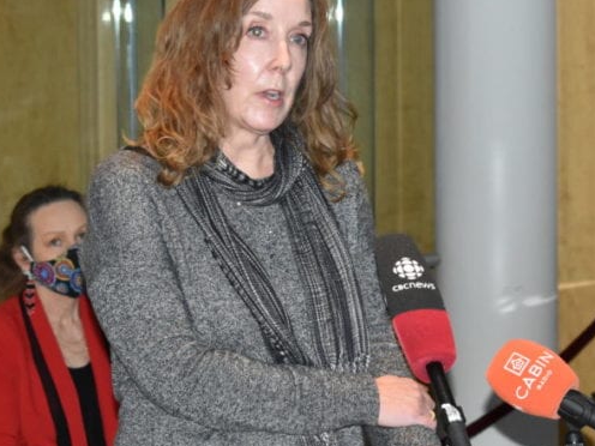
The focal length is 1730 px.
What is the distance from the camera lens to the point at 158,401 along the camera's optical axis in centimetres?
218

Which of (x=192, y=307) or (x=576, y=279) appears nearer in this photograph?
(x=192, y=307)

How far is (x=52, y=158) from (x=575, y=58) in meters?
2.57

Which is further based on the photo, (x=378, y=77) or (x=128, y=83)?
(x=378, y=77)

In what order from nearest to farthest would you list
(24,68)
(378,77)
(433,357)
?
(433,357) → (24,68) → (378,77)

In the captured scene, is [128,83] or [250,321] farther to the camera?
[128,83]

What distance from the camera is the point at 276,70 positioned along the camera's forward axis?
231cm

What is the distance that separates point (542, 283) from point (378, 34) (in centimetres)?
149

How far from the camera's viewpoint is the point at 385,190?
6.50 metres

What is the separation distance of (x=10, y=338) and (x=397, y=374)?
6.64ft

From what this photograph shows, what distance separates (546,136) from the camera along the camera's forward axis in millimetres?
5358

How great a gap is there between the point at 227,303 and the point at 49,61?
2.70 meters

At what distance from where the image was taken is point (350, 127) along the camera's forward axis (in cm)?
257

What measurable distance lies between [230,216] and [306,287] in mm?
138

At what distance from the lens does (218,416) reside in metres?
2.16

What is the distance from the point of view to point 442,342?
85.3 inches

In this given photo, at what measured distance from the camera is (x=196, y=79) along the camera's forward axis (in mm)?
2308

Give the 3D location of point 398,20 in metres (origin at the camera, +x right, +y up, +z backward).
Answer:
(0.39, 0.77, -6.62)

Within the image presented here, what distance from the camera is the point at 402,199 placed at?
662 centimetres

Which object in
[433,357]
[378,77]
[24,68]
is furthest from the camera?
[378,77]

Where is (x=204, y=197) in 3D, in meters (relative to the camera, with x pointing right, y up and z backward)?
(-0.12, 0.03, -2.28)

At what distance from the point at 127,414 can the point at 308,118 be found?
492mm

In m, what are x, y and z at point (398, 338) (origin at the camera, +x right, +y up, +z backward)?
(0.13, -0.15, -2.24)
